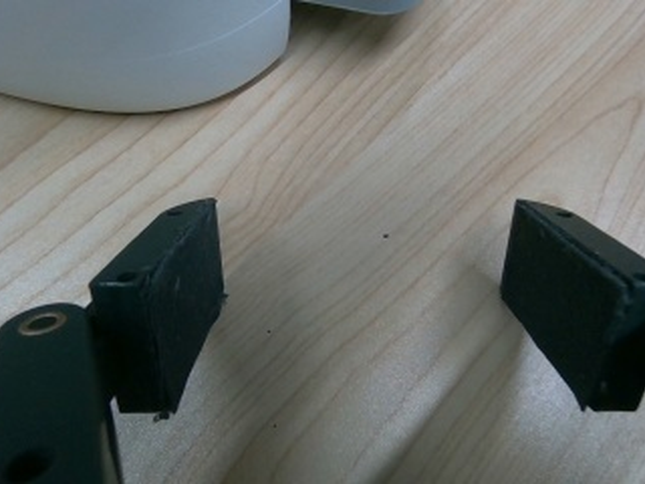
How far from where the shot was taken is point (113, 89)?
117 mm

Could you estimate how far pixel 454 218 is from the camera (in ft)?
0.370

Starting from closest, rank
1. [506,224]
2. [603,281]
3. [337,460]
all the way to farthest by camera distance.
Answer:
1. [603,281]
2. [337,460]
3. [506,224]

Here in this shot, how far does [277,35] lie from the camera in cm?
12.3

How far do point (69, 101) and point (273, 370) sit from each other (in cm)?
9.4

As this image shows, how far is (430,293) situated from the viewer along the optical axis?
10.4cm

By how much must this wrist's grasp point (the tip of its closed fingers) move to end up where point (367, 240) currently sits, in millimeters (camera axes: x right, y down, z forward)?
(4, 4, 3)

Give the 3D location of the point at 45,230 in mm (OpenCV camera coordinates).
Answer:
(-70, -3, 113)

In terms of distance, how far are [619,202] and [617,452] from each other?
0.063 metres

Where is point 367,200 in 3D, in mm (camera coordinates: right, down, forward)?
(12, -11, 116)

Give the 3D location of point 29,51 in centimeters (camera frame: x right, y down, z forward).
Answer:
(-7.3, -4.8, 11.1)

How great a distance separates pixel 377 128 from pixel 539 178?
0.153ft

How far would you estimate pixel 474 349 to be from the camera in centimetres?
9.8

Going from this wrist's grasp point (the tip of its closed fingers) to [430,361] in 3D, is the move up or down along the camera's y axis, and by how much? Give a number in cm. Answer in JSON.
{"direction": "down", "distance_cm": 3.1}

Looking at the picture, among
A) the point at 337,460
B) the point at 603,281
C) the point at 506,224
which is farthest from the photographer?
the point at 506,224

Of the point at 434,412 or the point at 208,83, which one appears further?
the point at 208,83

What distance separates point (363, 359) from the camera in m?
0.098

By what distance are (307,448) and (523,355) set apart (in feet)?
0.170

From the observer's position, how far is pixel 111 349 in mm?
67

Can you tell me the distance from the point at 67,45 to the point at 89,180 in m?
0.033

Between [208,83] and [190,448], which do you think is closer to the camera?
[190,448]

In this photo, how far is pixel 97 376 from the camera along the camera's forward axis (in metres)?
0.057

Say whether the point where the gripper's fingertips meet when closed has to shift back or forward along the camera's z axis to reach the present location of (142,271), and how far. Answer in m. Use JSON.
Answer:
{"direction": "back", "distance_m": 0.041}

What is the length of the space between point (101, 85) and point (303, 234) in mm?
67

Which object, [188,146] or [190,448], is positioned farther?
[188,146]

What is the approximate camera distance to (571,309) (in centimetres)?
6.8

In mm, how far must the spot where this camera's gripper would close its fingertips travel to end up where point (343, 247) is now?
7
